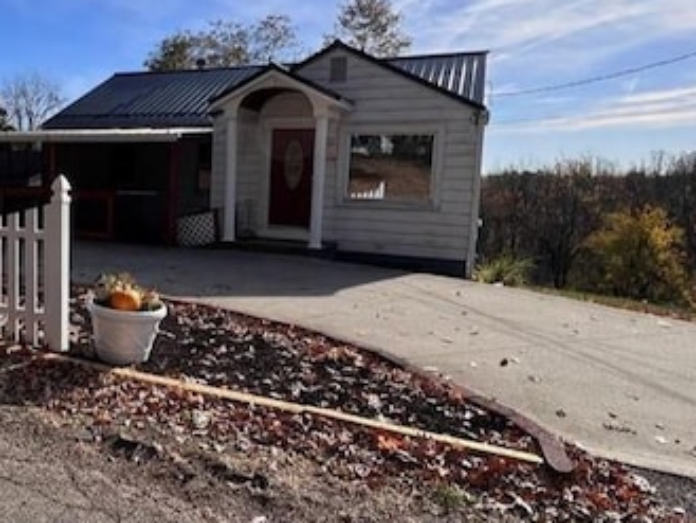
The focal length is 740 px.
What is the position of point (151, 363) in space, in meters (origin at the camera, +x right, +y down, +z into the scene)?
(-1.45, 0.75, 5.31)

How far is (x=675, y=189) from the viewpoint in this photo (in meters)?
33.9

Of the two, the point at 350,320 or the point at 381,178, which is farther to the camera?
the point at 381,178

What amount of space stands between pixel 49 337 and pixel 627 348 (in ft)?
18.0

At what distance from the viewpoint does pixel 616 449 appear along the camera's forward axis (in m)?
4.65

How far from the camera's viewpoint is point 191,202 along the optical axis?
1494 centimetres

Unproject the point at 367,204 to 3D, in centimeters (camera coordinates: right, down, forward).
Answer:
(30, -102, 1327)

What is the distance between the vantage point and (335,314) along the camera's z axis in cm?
813

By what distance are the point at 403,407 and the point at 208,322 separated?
2736 millimetres

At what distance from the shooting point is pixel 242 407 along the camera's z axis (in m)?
4.54

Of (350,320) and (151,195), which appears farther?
(151,195)

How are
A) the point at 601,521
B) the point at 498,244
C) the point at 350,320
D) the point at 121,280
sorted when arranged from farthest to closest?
the point at 498,244
the point at 350,320
the point at 121,280
the point at 601,521

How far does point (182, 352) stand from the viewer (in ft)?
19.0

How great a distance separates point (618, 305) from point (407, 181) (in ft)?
12.8

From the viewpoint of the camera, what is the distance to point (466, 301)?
9.86 meters

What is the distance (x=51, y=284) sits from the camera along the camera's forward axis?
4.99 m

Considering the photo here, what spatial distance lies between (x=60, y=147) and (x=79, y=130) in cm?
60

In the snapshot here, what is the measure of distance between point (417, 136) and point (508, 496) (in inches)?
383

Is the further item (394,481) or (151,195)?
(151,195)

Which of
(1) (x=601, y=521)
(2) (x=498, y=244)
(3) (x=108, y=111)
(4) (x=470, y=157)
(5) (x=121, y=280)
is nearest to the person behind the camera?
(1) (x=601, y=521)

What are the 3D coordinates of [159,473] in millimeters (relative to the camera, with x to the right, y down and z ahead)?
(-918, 1031, 3515)

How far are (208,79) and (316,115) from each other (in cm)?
557

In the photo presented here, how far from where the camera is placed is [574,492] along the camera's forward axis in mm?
3893
